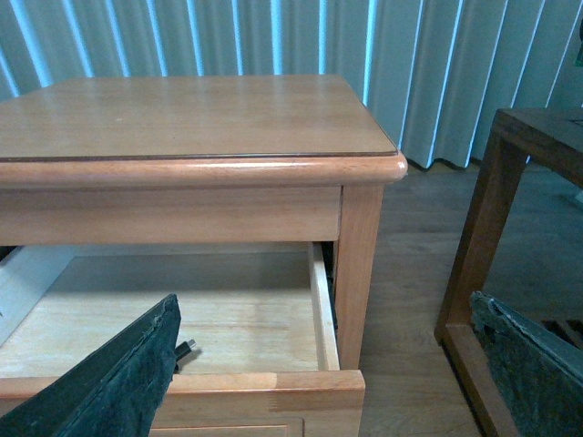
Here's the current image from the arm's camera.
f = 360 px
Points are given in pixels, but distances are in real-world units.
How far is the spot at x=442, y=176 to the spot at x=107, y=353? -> 160 centimeters
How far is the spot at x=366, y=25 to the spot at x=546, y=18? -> 65 centimeters
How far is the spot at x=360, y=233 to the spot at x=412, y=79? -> 130 centimeters
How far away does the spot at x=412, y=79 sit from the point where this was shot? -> 144 centimeters
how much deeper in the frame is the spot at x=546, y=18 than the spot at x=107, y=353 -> 121 centimeters
